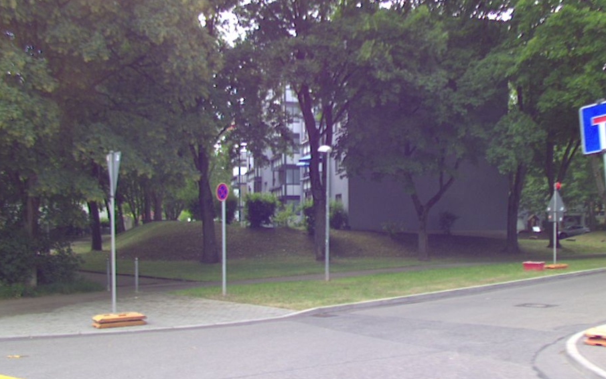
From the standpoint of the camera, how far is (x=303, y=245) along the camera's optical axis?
39.2m

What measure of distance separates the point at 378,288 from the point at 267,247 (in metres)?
21.2

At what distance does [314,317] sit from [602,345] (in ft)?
19.3

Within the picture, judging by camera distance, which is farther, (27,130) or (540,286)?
(540,286)

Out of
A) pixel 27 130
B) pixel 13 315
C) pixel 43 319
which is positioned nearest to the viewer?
pixel 43 319

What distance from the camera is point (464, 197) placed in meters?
45.9

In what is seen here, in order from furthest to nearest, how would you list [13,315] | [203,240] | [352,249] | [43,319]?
[352,249] → [203,240] → [13,315] → [43,319]

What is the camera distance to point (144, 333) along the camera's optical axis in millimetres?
10829

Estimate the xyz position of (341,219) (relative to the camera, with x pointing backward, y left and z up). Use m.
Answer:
(-43.38, -2.53, -1.90)

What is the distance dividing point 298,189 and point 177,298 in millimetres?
43263

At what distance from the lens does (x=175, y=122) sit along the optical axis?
73.7 ft

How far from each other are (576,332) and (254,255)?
28537mm

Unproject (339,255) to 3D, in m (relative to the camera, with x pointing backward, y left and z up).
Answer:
(-38.42, -2.14, -3.74)

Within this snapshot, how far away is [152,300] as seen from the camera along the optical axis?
15263 millimetres

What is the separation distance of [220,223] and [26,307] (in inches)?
1094

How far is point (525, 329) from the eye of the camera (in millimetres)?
10277

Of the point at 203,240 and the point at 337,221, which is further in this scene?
the point at 337,221

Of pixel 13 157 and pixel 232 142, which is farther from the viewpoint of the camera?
pixel 232 142

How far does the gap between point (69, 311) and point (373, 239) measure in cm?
2929

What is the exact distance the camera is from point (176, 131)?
75.3 ft

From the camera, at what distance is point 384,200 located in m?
44.3

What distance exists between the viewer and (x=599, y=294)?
15.9 meters

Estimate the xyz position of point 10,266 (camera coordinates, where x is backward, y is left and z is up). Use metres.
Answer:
(-18.03, 7.88, -2.02)
